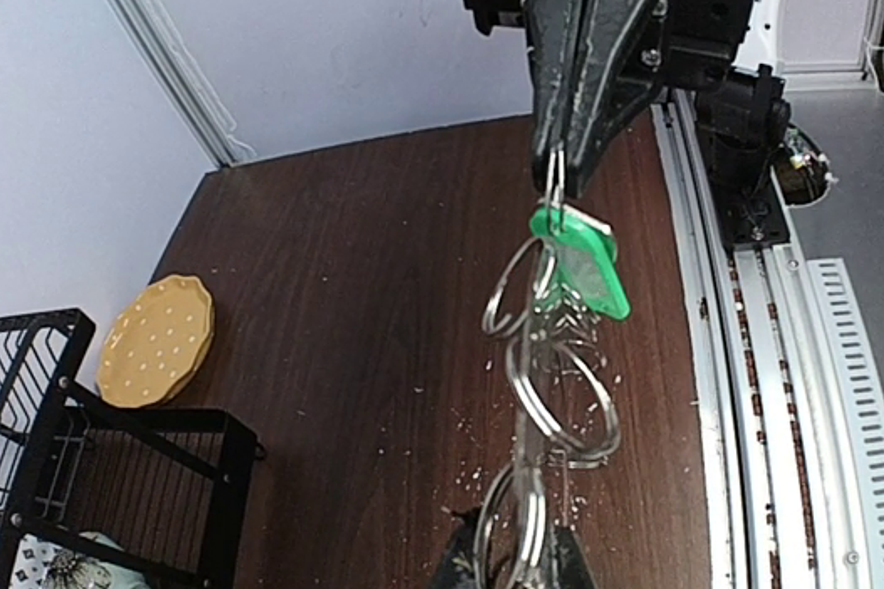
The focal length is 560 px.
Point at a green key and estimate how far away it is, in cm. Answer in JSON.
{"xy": [586, 245], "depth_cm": 14.2}
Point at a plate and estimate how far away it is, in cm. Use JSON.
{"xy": [158, 344], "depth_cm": 59.9}
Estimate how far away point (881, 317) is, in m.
0.436
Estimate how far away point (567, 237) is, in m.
0.139
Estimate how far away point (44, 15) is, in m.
0.507
